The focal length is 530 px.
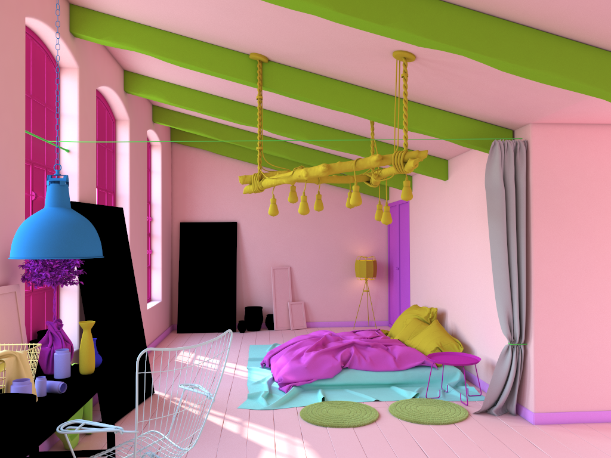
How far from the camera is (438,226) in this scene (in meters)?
7.93

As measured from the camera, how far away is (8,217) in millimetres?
3907

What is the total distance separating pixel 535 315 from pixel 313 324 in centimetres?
629

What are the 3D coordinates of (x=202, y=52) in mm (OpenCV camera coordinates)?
(-1023, -1818, 5257)

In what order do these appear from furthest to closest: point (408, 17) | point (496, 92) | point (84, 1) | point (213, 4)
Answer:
1. point (84, 1)
2. point (496, 92)
3. point (213, 4)
4. point (408, 17)

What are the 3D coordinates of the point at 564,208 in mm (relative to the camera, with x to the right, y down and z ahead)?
(2539, -261, 5182)

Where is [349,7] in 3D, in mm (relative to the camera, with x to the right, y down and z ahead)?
(279, -1431, 3325)

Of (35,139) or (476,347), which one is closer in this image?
(35,139)

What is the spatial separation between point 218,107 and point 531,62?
472cm

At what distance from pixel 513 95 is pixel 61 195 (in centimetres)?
370

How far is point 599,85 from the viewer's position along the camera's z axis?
345 centimetres

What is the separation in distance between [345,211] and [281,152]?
8.20 ft

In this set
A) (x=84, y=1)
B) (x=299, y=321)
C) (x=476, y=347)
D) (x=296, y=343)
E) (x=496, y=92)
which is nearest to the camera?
(x=496, y=92)

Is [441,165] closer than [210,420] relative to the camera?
No

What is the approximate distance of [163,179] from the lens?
32.5ft

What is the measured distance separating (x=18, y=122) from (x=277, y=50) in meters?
2.32

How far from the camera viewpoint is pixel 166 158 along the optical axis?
10228 mm

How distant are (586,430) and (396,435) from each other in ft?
5.92

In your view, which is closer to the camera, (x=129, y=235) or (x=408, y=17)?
(x=408, y=17)

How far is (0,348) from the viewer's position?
3623 mm

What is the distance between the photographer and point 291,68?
5327mm

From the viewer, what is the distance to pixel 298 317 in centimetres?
1082

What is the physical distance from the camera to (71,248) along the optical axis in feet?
10.0
